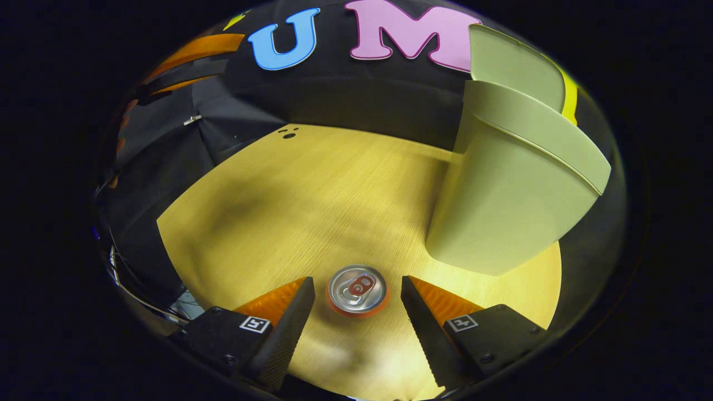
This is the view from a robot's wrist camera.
| which farther point (284, 246) or point (206, 216) | point (206, 216) |
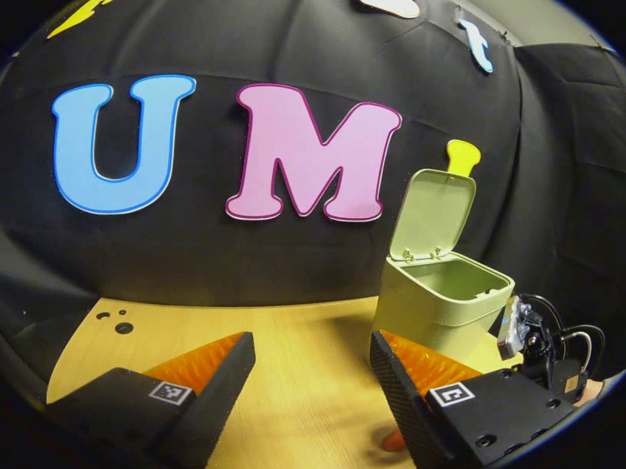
| which farther the bin seen at (440, 303) or the desk seen at (291, 405) | the desk |
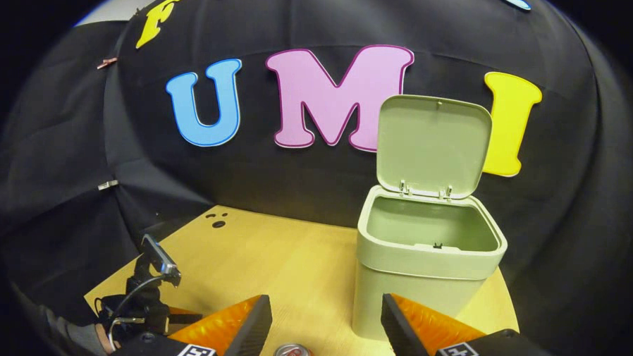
| which farther point (296, 103) or the bin seen at (426, 260) | point (296, 103) |
